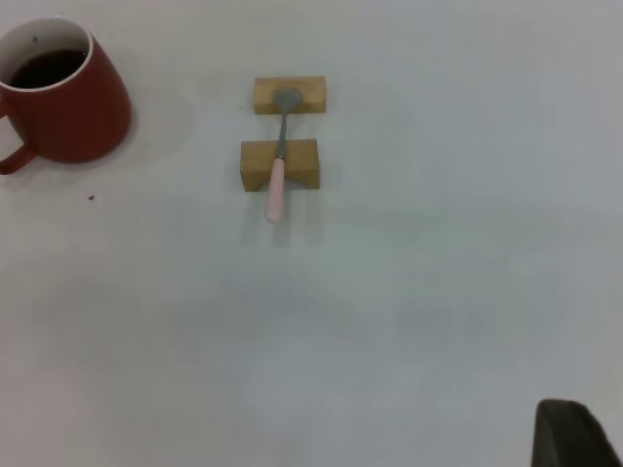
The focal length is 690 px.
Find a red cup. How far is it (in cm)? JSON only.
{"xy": [74, 119], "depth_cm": 54.7}
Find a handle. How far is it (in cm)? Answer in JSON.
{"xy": [273, 213], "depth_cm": 52.2}
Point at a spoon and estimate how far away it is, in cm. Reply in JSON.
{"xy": [285, 99], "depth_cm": 61.2}
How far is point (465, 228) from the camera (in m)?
0.557
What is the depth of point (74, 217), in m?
0.560
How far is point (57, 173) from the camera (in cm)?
58.1
